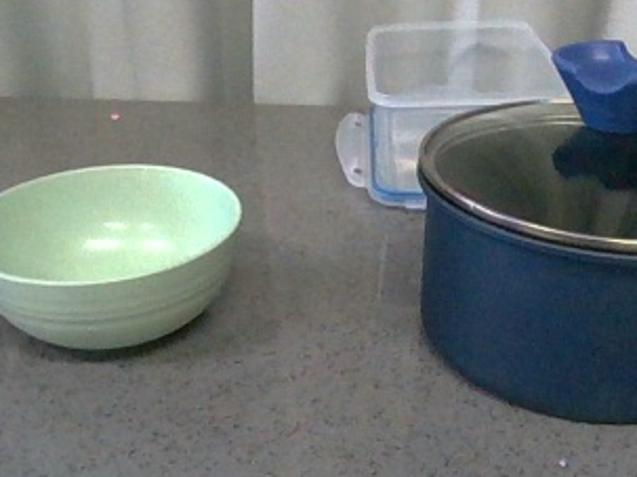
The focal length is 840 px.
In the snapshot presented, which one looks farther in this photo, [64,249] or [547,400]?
[64,249]

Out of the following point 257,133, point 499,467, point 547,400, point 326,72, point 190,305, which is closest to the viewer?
point 499,467

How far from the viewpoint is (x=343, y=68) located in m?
0.766

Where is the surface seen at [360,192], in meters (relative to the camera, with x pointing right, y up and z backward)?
(0.029, 0.031, -0.586)

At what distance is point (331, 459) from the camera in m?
0.337

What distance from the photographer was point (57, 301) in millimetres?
363

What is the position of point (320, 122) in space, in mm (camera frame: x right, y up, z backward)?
(2, 96, -720)

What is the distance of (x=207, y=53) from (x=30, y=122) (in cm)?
16.9

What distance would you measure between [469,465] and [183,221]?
0.712ft

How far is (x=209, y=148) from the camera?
670 millimetres

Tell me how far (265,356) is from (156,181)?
12.8 cm

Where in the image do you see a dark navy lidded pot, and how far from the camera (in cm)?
(617,276), 31.7 cm

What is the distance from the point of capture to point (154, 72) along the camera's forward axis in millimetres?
778

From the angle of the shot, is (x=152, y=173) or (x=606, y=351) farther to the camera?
(x=152, y=173)

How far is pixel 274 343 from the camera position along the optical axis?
41.6cm

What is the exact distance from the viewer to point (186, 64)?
2.554 feet

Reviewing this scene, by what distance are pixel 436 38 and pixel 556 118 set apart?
0.323 m

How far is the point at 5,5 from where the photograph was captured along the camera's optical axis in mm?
776

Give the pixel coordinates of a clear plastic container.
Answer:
(446, 97)
